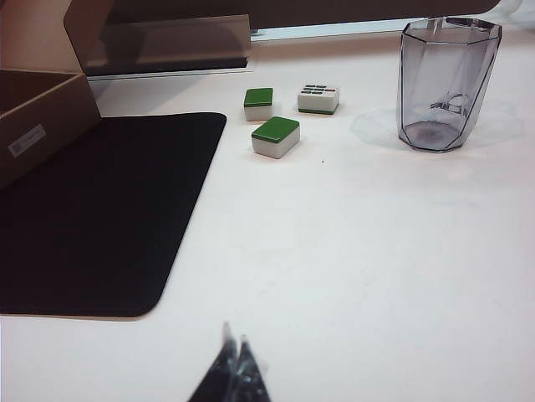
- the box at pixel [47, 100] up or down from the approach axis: down
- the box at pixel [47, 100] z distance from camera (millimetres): 394
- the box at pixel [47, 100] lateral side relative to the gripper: left
